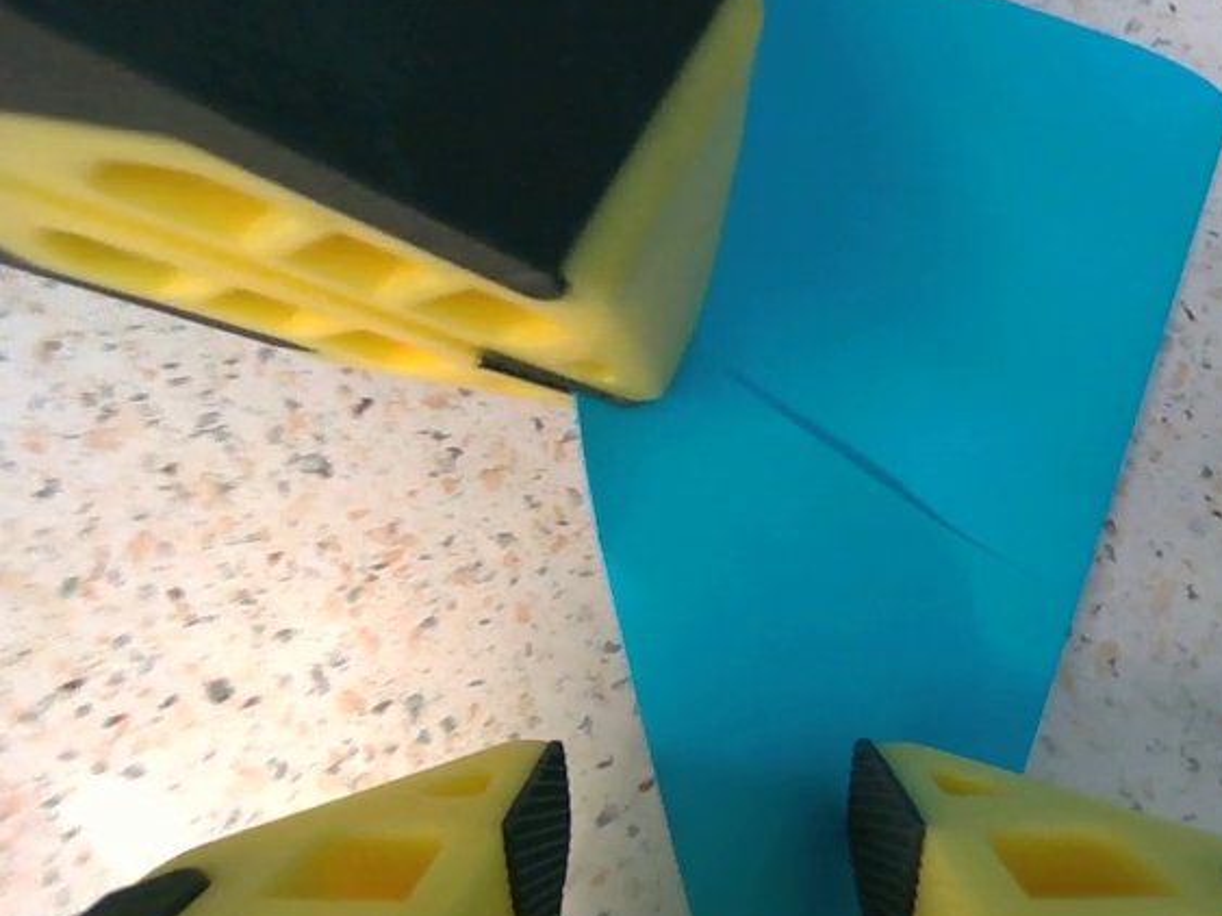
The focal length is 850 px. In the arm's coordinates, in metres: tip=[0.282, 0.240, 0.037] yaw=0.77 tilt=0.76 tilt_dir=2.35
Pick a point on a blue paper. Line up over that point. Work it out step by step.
Blue paper: pixel (851, 515)
Spot straight below the gripper: (712, 773)
Offset right in the image ≈ 0.022 m
Offset up in the image ≈ 0.037 m
Image right, in the arm's axes = (cos(yaw), sin(yaw)) = (cos(0.77), sin(0.77)) = (0.718, 0.696)
Image up, in the arm's axes = (-sin(yaw), cos(yaw)) = (-0.696, 0.718)
Move = offset right × image right + offset up × image up = 0.022 × (0.718, 0.696) + 0.037 × (-0.696, 0.718) = (-0.010, 0.042) m
New position = tip + move = (0.282, 0.240) + (-0.010, 0.042) = (0.272, 0.282) m
Length of the move = √((-0.010)² + 0.042²) = 0.043 m
Lined up before moving (within 0.02 m)? 0.043 ≥ 0.02, so no
